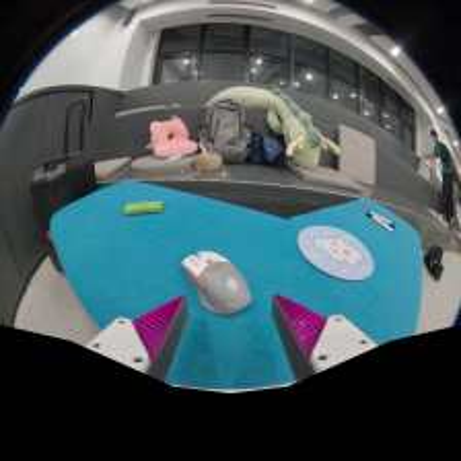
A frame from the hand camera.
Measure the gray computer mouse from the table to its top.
about 3.6 centimetres
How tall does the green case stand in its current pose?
about 2.5 centimetres
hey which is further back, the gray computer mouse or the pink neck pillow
the pink neck pillow
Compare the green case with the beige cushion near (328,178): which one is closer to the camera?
the green case
